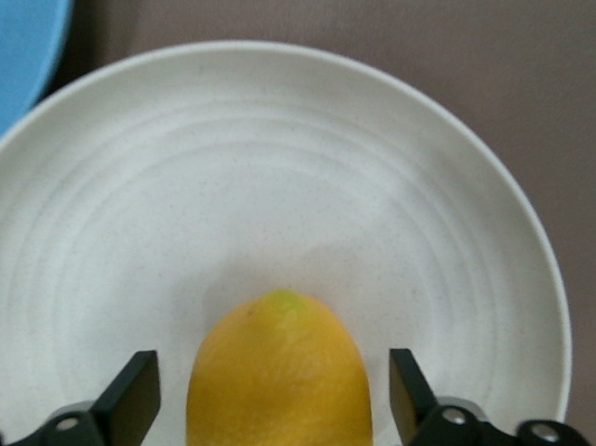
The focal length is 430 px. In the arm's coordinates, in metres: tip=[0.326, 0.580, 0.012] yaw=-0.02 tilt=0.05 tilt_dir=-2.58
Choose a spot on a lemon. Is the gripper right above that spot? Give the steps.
Lemon: at (278, 390)
Going straight down, the gripper lands at: (274, 360)
Offset right in the picture: about 0.006 m
Offset up in the picture: about 0.014 m (as if seen from straight overhead; perspective puts the point's pixel below the landing spot)
Picture right, in the arm's axes = (cos(yaw), sin(yaw)) = (cos(-0.02), sin(-0.02)) = (1.000, -0.020)
Picture up, in the arm's axes = (-sin(yaw), cos(yaw)) = (0.020, 1.000)
Move = offset right * picture right + offset up * picture up = 0.006 * (1.000, -0.020) + 0.014 * (0.020, 1.000) = (0.006, 0.014) m
New position = tip + move = (0.326, 0.580) + (0.006, 0.014) = (0.332, 0.594) m
Length of the move = sqrt(0.006^2 + 0.014^2) = 0.015 m
Lined up (within 0.02 m)? 0.015 < 0.02, so yes
